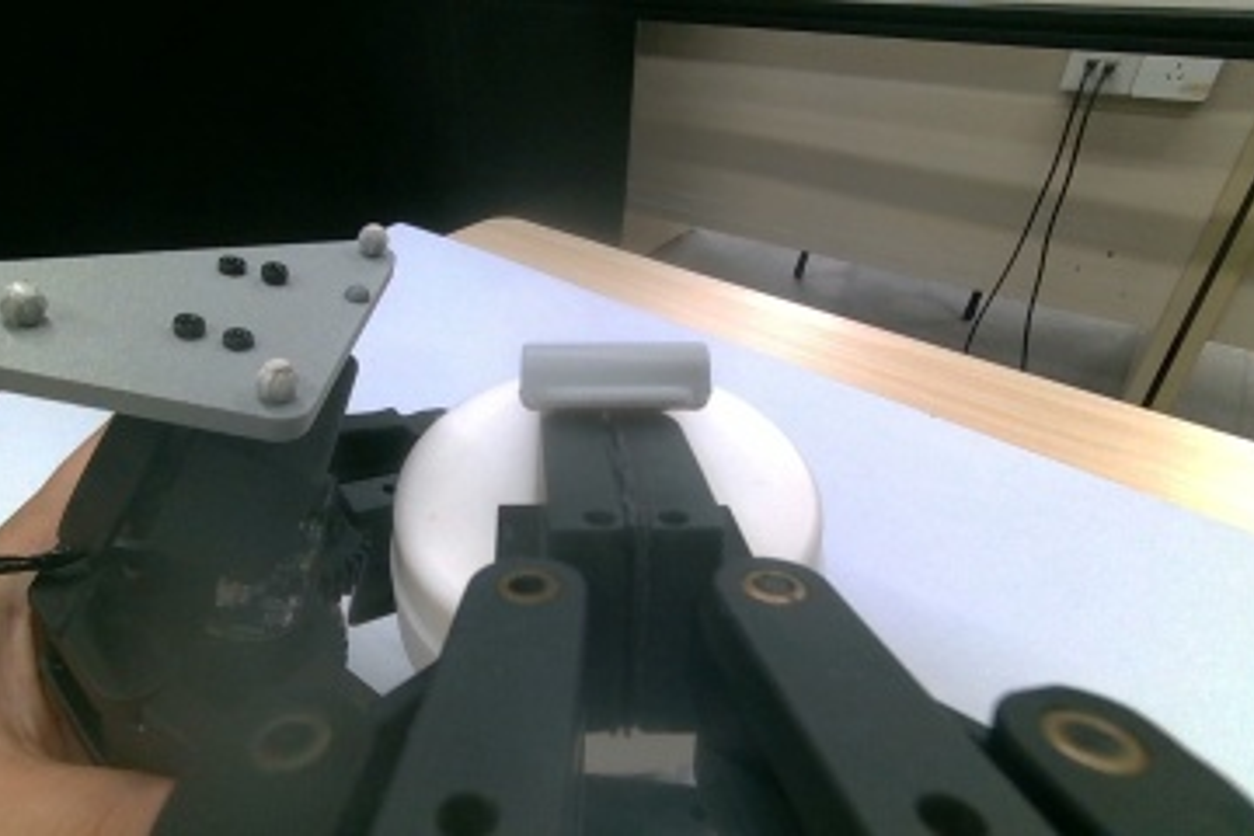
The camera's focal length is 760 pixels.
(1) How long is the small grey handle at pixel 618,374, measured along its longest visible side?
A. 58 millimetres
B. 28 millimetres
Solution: B. 28 millimetres
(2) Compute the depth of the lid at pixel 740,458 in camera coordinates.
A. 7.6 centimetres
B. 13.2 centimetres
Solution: B. 13.2 centimetres
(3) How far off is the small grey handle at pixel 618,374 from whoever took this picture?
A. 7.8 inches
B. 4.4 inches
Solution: B. 4.4 inches
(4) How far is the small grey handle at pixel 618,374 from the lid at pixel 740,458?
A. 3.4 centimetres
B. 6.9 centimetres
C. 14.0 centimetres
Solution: A. 3.4 centimetres
